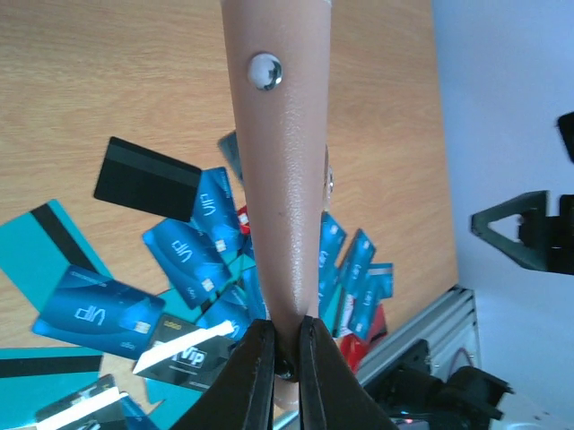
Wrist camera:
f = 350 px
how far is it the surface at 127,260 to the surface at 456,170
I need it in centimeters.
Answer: The distance is about 63.7 cm.
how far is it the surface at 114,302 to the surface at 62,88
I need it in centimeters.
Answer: The distance is about 17.2 cm.
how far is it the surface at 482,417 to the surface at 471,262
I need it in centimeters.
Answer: The distance is about 38.3 cm.
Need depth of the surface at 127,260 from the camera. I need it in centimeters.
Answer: Its depth is about 29.4 cm.
